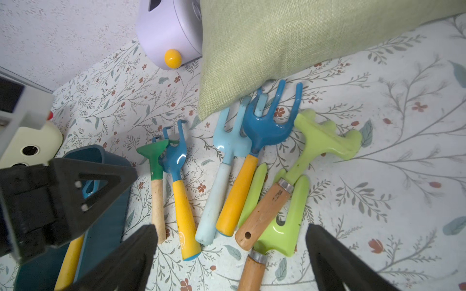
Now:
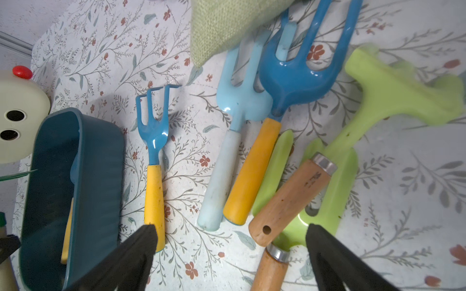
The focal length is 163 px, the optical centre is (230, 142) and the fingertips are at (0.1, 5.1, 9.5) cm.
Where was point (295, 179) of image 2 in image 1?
[266, 196]
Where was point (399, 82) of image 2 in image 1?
[323, 134]
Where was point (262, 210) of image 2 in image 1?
[245, 222]
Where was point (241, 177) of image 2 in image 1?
[230, 198]
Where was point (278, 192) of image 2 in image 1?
[256, 207]
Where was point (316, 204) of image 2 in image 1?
[284, 217]
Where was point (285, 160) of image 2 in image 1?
[262, 185]
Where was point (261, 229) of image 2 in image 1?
[244, 235]
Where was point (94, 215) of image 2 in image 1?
[101, 237]
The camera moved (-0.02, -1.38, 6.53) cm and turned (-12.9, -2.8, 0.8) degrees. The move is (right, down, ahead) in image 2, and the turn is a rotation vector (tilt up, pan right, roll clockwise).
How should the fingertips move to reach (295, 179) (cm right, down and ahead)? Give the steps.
In image 1: (266, 196)
Lens distortion: small, but non-square pixels can throw off triangulation
Depth ≈ 13.4 cm
Right of the camera ≈ 5.3 cm
Down from the camera ≈ 2.8 cm
From the fingertips = (right, down, depth) - fingertips = (5.3, 2.8, 13.4) - (0.1, 5.1, 9.5) = (5.2, -2.3, 3.9) cm
Between the fingers? no
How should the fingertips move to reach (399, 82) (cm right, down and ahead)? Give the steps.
In image 1: (323, 134)
Lens distortion: small
With the camera's turn undone = (323, 134) rotated by (12.9, 2.8, -0.8) degrees = (337, 94)
Parallax in x = 337 - 399 = -62 px
Pixels from centre = 337 - 230 = 107 px
Depth = (focal length * move right - pixels from centre * move ahead) / parallax = (163 * (-0.02) - 107 * 6.53) / (-62) = (-3.26 - 698.71) / (-62) = -701.97 / (-62) = 11.3 cm
Right of the camera ≈ 11.7 cm
Down from the camera ≈ -3.9 cm
From the fingertips = (right, down, depth) - fingertips = (11.7, -3.9, 11.3) - (0.1, 5.1, 9.5) = (11.6, -9.0, 1.8) cm
Between the fingers? no
